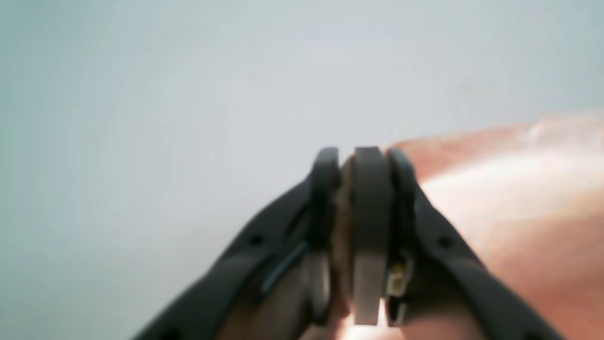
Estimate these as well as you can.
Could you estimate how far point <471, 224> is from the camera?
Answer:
0.182 meters or so.
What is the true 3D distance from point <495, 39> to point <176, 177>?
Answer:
roughly 0.201 meters
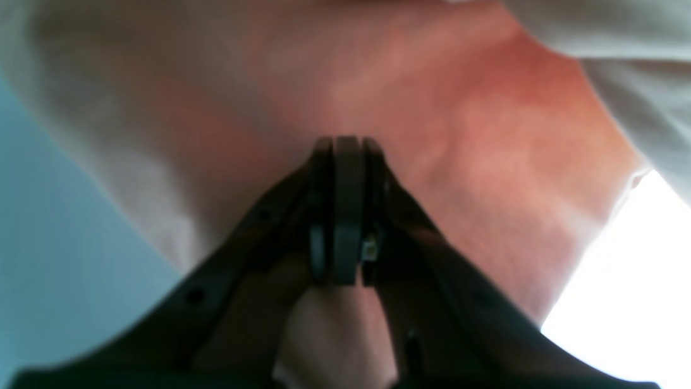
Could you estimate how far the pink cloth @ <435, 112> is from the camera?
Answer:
0.132 meters or so.
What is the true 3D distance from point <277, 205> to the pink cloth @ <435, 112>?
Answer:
roughly 0.076 meters
